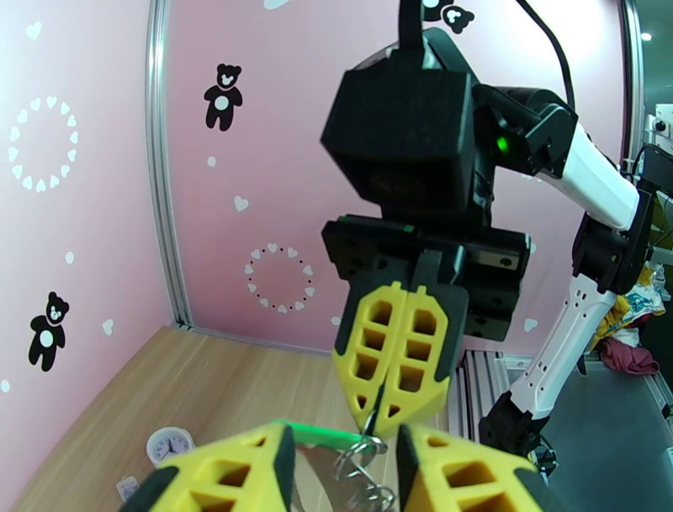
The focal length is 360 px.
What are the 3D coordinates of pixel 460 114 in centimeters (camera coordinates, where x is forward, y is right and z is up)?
(8.4, 3.1, 4.0)

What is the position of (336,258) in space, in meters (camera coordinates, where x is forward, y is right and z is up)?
(0.182, -0.004, 0.002)

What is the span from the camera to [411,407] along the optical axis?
0.430ft

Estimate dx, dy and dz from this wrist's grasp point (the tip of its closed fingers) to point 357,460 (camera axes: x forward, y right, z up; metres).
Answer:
(0.039, 0.003, -0.033)

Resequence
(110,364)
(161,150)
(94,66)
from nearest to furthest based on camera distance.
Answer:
(94,66) < (110,364) < (161,150)

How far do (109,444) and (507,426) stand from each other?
0.665 m

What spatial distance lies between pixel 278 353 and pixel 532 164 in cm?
66.6

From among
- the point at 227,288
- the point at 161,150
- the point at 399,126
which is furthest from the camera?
the point at 227,288

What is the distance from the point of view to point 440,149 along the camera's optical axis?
3.28 inches

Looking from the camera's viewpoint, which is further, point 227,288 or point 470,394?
point 227,288

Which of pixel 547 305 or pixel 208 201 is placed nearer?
pixel 547 305

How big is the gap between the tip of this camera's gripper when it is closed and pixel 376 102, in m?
0.095

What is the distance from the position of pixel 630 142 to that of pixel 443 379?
689mm

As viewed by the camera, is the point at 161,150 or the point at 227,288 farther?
the point at 227,288

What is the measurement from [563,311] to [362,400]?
0.368 metres

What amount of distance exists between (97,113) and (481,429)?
3.120 ft

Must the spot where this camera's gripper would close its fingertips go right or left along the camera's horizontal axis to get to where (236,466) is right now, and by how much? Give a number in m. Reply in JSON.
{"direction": "left", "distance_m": 0.027}

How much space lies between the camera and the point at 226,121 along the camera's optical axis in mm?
675

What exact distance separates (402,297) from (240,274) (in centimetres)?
72.1

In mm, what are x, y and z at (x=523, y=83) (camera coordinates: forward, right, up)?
(517, 329, 330)

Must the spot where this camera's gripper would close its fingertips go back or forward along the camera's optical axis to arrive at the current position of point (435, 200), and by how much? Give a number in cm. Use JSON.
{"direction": "forward", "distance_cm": 1.8}

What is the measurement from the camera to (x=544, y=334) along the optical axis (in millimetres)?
704

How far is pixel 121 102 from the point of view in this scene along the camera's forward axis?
581mm

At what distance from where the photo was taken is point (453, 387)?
2.155ft

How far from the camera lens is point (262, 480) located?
6.1 centimetres

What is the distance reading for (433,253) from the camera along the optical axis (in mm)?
152

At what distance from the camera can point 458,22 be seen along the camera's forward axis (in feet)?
1.637
